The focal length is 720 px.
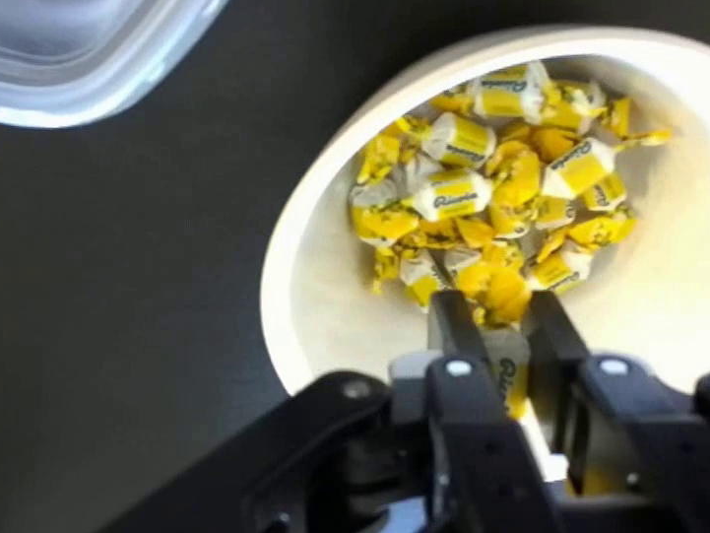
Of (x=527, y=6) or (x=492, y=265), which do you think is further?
(x=492, y=265)

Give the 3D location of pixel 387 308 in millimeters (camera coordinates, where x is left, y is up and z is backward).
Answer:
(-13, -16, -277)

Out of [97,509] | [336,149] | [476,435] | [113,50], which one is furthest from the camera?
[97,509]

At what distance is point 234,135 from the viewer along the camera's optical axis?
260mm

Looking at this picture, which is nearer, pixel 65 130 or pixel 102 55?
pixel 102 55

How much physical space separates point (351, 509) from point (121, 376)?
8.81 inches

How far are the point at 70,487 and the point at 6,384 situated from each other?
7.2cm

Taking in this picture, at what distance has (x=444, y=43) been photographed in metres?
0.24

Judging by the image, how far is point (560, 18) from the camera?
243 mm

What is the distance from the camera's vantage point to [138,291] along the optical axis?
0.969 ft

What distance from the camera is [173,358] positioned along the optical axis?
12.45 inches

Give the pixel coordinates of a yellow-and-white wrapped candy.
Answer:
[509,378]

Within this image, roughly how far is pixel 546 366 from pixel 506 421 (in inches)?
1.72

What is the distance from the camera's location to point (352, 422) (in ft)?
0.37

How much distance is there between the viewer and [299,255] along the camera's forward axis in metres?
0.21

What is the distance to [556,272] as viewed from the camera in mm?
270

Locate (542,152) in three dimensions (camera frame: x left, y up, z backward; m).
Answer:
(-0.062, 0.038, -0.239)

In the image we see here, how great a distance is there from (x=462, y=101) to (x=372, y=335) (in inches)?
3.54
